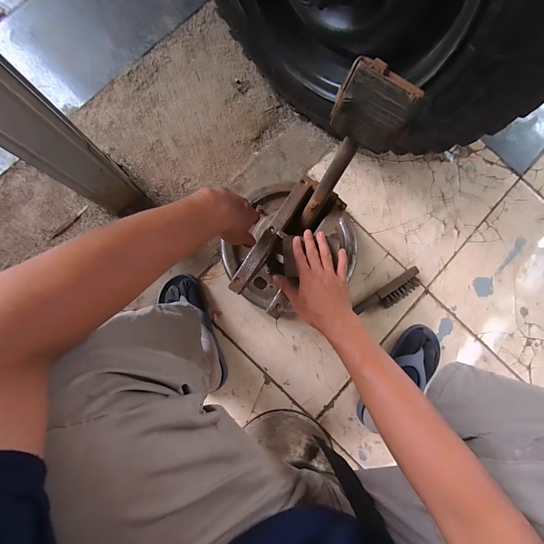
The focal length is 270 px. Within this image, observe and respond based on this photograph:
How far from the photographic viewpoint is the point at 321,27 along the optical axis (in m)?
0.481

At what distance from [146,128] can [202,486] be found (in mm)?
721

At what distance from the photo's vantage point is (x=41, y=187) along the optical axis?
2.038ft

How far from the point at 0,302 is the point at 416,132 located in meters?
0.552

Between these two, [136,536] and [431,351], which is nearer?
[136,536]

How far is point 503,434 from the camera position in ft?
1.107

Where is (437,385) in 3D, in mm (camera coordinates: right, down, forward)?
(280, 191, 461)

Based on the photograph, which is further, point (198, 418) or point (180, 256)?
point (180, 256)

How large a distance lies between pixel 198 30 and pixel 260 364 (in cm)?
83.4

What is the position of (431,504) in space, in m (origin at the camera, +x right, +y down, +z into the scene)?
(0.154, 0.223, 0.262)

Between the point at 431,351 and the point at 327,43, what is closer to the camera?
the point at 327,43

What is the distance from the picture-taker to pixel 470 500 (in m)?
0.241

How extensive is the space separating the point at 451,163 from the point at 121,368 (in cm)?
84.2

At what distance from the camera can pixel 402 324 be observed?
653 mm

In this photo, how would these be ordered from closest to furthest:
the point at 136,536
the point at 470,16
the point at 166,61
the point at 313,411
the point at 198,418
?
1. the point at 136,536
2. the point at 198,418
3. the point at 470,16
4. the point at 313,411
5. the point at 166,61

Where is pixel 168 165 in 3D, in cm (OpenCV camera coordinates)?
(-24.6, -25.3, 64.9)

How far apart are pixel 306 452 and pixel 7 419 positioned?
18.90 inches

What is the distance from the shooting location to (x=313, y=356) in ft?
2.013

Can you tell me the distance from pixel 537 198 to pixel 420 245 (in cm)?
34.4

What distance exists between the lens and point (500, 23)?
0.283 metres

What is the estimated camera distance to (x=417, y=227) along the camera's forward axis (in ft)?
2.214

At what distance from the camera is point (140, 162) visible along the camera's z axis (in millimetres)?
642

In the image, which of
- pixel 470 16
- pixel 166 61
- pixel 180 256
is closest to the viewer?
pixel 180 256
